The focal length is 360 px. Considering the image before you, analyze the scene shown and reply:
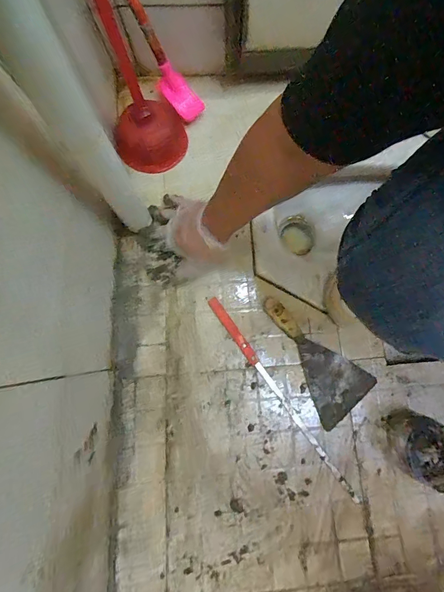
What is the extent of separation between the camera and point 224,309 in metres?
0.639

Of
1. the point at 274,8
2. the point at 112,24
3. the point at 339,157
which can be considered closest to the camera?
the point at 339,157

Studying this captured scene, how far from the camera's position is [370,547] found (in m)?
0.587

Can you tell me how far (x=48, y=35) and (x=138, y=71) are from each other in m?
0.171

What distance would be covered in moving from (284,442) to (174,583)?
234 mm

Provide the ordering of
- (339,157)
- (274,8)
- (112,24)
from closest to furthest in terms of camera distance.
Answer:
(339,157) → (274,8) → (112,24)

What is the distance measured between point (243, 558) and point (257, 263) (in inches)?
17.00

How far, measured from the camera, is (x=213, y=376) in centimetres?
62.4

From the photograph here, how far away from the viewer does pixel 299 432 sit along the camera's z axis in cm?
60.9

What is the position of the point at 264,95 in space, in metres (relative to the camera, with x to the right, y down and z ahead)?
(0.083, -0.394, 0.639)

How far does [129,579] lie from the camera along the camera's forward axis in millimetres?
588

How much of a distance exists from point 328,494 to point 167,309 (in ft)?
1.246

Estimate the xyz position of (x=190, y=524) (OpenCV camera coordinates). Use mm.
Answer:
(-40, 321, 596)

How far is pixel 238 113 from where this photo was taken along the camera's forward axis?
644mm

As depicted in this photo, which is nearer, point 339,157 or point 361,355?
point 339,157

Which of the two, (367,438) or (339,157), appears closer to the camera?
(339,157)

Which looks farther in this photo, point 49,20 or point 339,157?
point 49,20

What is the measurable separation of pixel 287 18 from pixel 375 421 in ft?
2.185

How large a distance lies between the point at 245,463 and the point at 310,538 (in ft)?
0.443

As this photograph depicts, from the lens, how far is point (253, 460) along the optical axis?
60.3 centimetres

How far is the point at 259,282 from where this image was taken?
64.3cm

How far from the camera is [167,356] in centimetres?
63.1

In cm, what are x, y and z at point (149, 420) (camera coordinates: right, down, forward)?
(-10.8, 18.5, 61.7)
